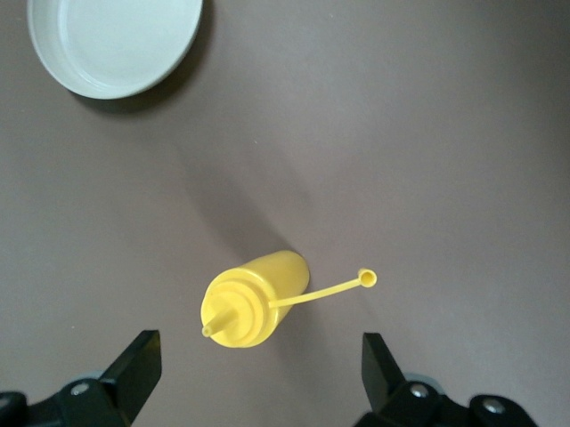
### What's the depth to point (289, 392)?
roughly 33.9 centimetres

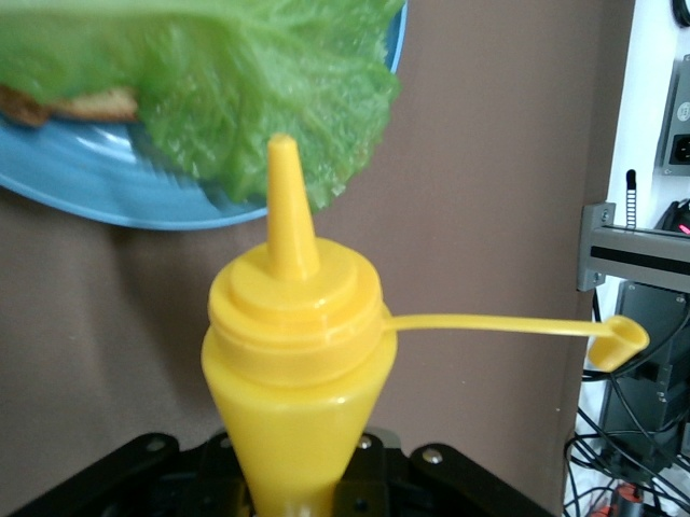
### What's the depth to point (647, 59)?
roughly 40.3 centimetres

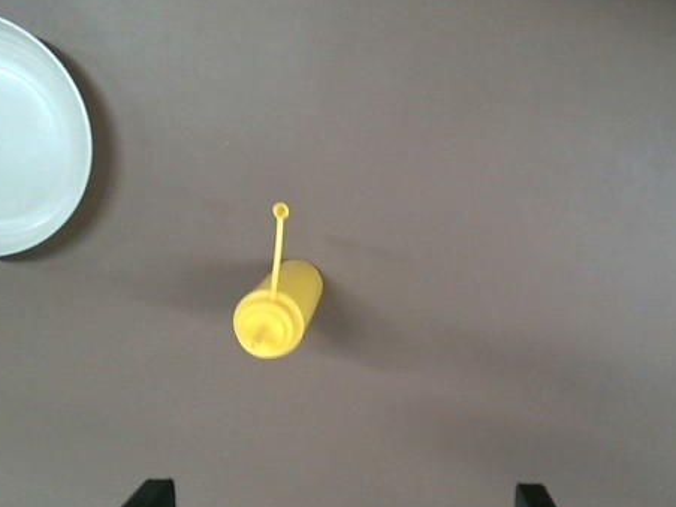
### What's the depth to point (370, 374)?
roughly 54.0 centimetres

